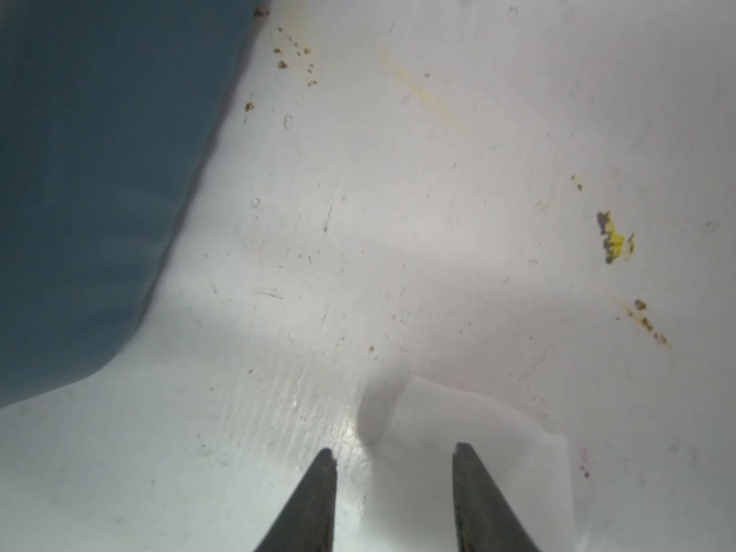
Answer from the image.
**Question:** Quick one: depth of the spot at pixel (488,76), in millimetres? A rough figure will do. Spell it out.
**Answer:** One hundred five millimetres

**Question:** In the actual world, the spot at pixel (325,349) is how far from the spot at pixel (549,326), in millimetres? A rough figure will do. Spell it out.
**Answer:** Seventy-six millimetres

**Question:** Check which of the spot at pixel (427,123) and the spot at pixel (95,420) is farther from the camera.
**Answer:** The spot at pixel (95,420)

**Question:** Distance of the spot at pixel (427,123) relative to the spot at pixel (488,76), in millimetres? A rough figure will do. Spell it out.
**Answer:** Twenty-four millimetres

